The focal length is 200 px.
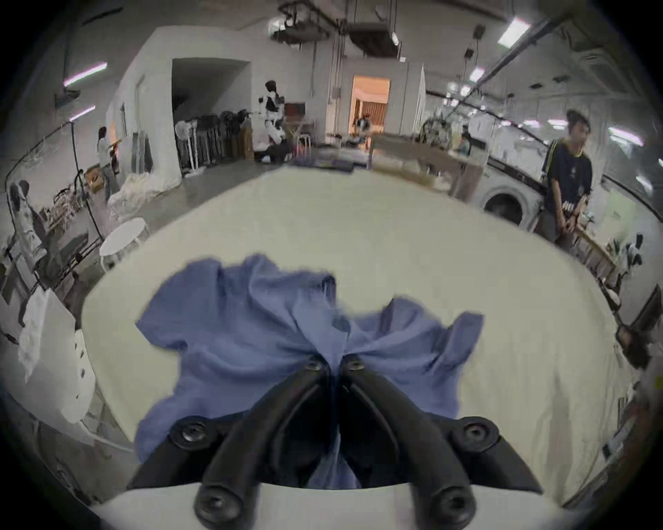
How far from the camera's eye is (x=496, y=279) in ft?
1.25

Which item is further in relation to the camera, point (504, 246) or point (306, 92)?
point (306, 92)

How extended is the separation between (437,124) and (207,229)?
164.9cm

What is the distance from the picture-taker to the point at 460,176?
128.1cm

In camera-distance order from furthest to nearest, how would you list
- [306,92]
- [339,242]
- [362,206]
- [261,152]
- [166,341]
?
[306,92], [261,152], [362,206], [339,242], [166,341]

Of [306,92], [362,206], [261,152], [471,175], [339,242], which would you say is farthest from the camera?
[306,92]

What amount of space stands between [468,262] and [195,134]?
427.5 centimetres

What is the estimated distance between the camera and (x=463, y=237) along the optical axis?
515 millimetres

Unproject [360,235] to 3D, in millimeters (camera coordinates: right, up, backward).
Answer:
(64, 68, -436)

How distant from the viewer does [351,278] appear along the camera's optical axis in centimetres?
33.4

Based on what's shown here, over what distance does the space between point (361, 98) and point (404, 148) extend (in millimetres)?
5402

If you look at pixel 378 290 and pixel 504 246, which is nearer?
pixel 378 290

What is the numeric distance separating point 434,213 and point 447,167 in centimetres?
97.8

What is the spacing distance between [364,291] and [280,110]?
3.78 meters

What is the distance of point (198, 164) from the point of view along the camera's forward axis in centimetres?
314.3

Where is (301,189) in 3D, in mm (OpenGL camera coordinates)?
(-97, 245, -602)

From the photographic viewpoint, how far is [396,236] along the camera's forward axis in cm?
45.4

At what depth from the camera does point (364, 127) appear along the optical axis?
277.7cm

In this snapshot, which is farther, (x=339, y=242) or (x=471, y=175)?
(x=471, y=175)

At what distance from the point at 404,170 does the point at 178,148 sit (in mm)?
3746

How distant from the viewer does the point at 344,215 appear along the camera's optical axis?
499mm

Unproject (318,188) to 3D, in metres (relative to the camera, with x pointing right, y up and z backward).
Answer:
(-0.045, 0.260, -0.628)

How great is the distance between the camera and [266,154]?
9.634 ft
